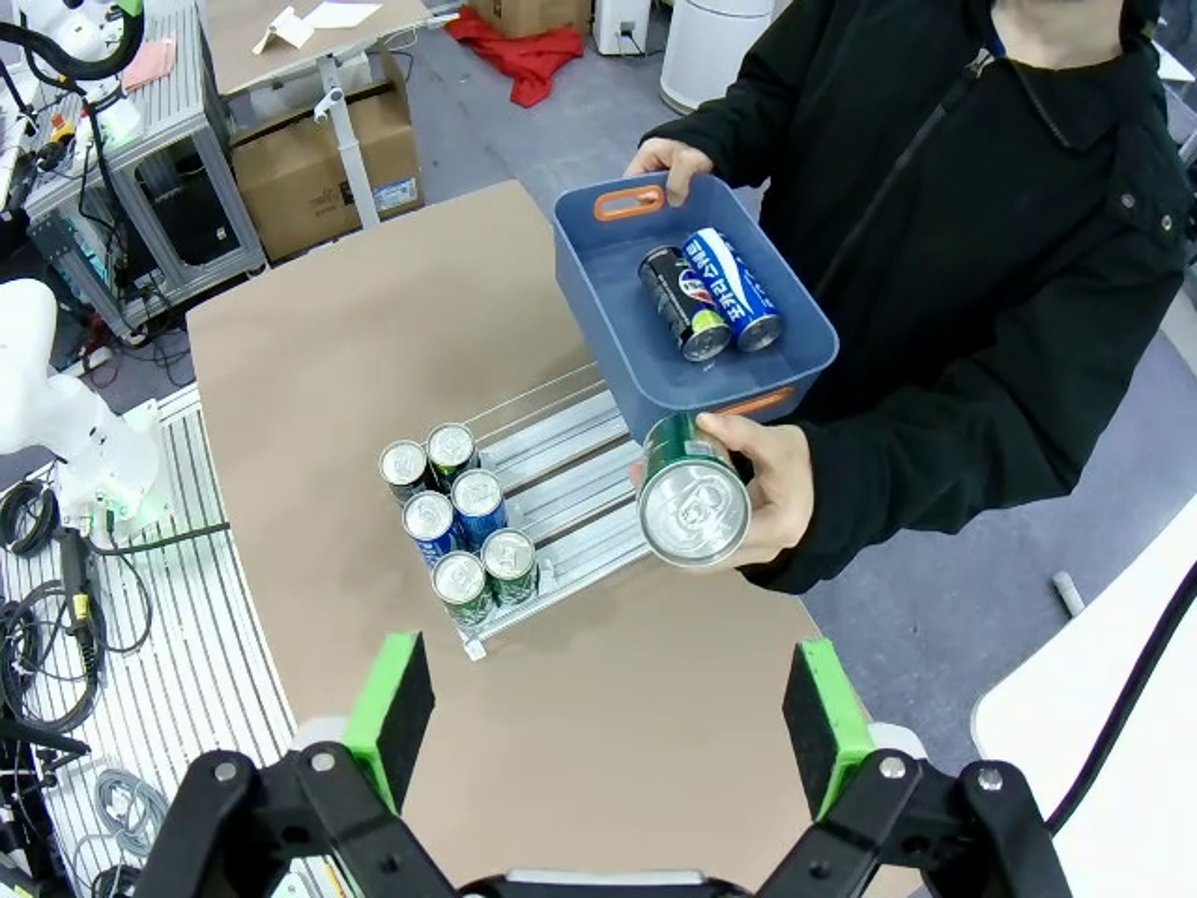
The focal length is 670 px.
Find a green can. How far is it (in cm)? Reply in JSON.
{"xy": [459, 575], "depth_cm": 62.8}
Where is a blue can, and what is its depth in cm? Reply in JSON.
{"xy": [754, 318], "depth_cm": 60.9}
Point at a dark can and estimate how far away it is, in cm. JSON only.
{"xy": [679, 294], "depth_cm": 62.4}
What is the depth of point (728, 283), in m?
0.625
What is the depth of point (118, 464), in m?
0.846
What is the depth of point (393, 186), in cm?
204.2
